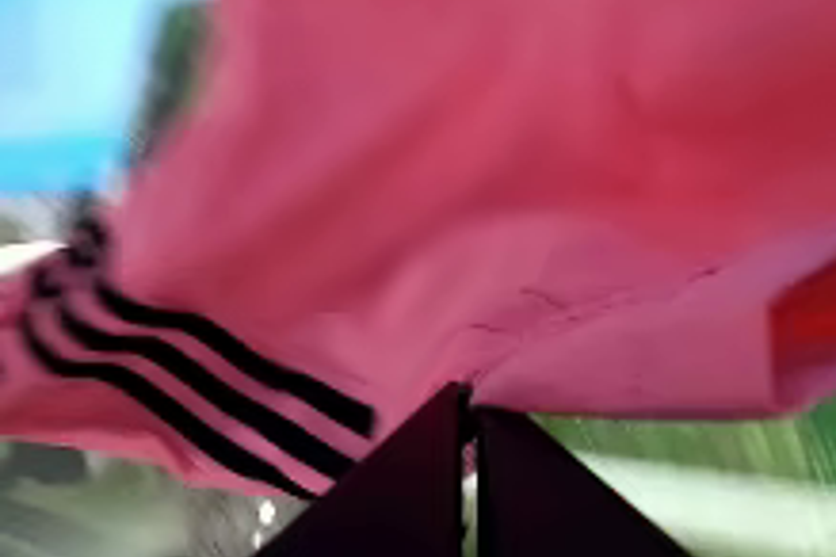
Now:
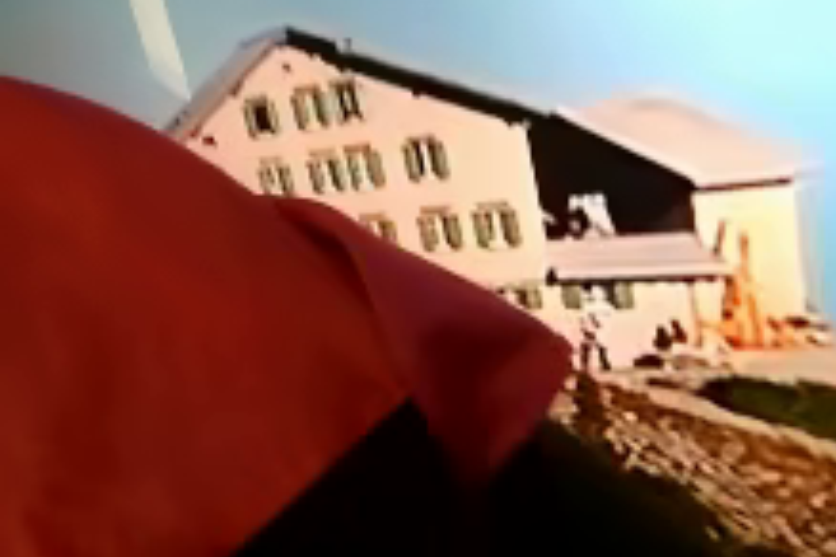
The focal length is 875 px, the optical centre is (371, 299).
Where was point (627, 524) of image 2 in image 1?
on the gripper
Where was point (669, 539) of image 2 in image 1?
on the gripper
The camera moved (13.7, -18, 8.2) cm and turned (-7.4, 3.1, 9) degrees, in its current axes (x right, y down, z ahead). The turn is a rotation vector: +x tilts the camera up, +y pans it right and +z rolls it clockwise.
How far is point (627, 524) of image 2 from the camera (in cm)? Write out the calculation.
In image 1: it moves with the camera, so can't triangulate
Depth by eye ≈ 10.9 cm
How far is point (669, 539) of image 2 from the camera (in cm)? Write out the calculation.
In image 1: it moves with the camera, so can't triangulate
Depth by eye ≈ 10.5 cm
